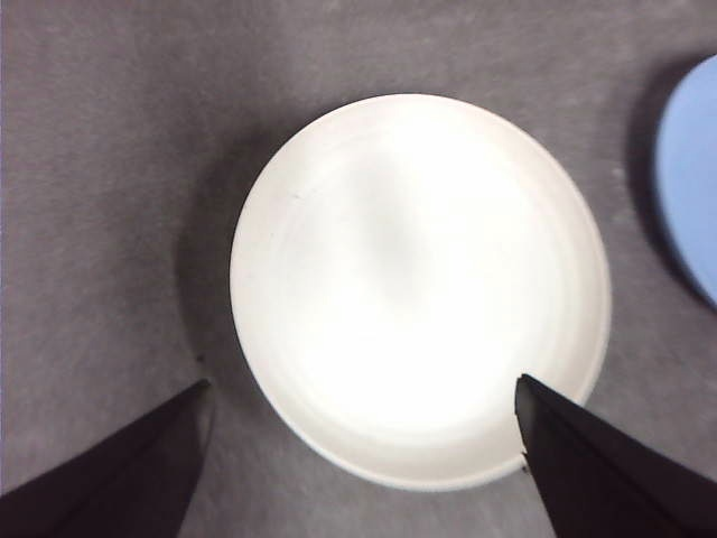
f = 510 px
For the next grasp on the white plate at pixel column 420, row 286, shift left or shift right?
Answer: Right
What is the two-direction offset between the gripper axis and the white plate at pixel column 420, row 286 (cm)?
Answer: Right: 3.0 cm, down: 3.9 cm
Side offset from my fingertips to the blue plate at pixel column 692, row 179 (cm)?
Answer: Right: 20.8 cm
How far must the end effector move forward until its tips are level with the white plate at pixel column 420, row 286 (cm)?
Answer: Approximately 16.3 cm
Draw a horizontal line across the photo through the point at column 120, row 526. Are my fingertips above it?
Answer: Yes
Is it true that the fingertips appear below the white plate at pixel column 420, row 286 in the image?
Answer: Yes
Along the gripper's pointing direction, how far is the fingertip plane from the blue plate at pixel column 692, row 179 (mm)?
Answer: Approximately 222 mm
